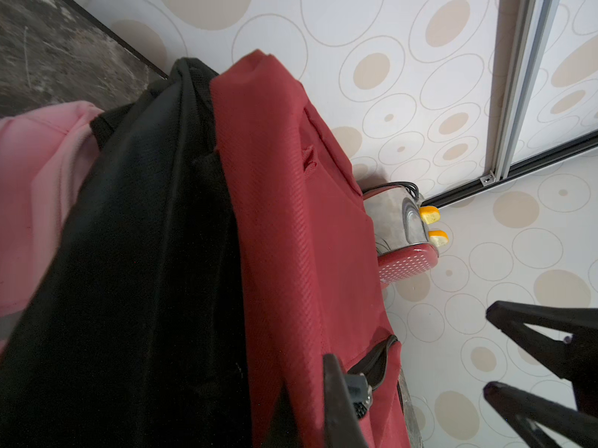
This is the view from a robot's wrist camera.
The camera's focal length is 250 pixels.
- Let me know the depth of the spot at pixel (x=151, y=204). (Unit: mm)
- About 118 mm
- How far does the camera sit from the spot at pixel (x=499, y=322)? (Unit: mm)
- About 163 mm
- Which is closest to the camera between the spot at pixel (x=124, y=188) and the spot at pixel (x=74, y=71)?
- The spot at pixel (x=124, y=188)
- How far does the camera sit from the spot at pixel (x=572, y=78)? (Unit: mm)
- About 443 mm
- From the spot at pixel (x=151, y=204), how far is the spot at pixel (x=17, y=86)? (Unit: mm)
- About 155 mm
